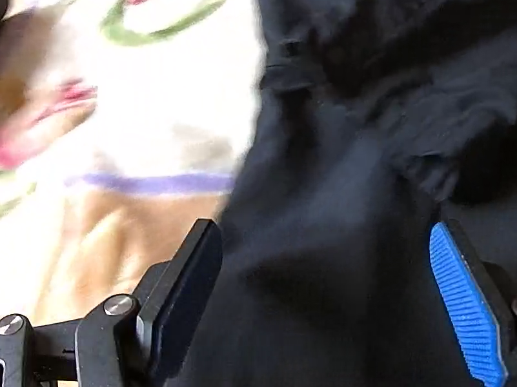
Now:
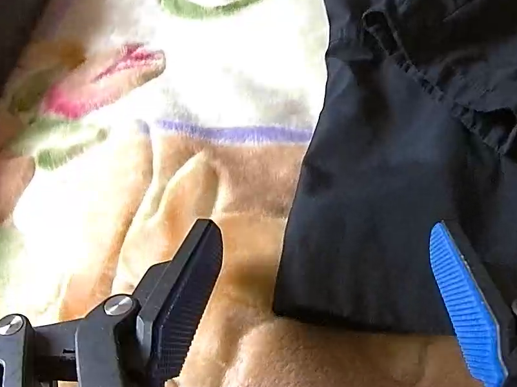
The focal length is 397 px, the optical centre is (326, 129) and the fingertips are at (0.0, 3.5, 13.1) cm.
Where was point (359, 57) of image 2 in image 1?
[291, 87]
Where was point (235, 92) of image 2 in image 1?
[161, 133]
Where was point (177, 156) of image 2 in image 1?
[95, 213]
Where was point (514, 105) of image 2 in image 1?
[456, 142]
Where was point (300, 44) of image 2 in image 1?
[231, 71]
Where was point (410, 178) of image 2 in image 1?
[330, 238]
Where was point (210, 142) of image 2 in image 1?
[127, 197]
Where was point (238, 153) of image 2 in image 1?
[152, 208]
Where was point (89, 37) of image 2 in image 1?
[31, 74]
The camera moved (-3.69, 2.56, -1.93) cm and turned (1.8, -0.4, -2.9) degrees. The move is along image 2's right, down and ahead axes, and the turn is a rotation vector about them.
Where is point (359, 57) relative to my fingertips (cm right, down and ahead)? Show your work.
Same point in image 1: (291, 87)
Lens distortion: small
With the camera's turn undone = (291, 87) rotated by (-1.8, 0.4, 2.9) degrees = (296, 98)
Shift in x = 296 - 359 = -63 px
Pixels from centre = 296 - 326 = -30 px
Depth = (focal length * move right - pixels from centre * move ahead) / shift = (397 * (-3.69) - (-30) * (-1.93)) / (-63) = (-1464.93 - 57.9) / (-63) = -1522.83 / (-63) = 24.2 cm
Right of the camera = (x - centre x) * depth / focal length = (359 - 326) * 24.2 / 397 = 2.0 cm
Down from the camera = (y - centre y) * depth / focal length = (57 - 129) * 24.2 / 397 = -4.4 cm
From the fingertips = (right, down, depth) - fingertips = (2.0, -4.4, 24.2) - (0.0, 3.5, 13.1) = (2.0, -7.9, 11.1) cm
Between the fingers? no
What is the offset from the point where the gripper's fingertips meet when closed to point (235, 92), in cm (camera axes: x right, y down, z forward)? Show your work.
Same point in image 1: (161, 133)
Lens distortion: too large to triangulate
Depth ≈ 22.0 cm
Right of the camera ≈ -5.2 cm
Down from the camera ≈ -2.1 cm
From the fingertips = (right, down, depth) - fingertips = (-5.2, -2.1, 22.0) - (0.0, 3.5, 13.1) = (-5.2, -5.6, 8.9) cm
Between the fingers? no
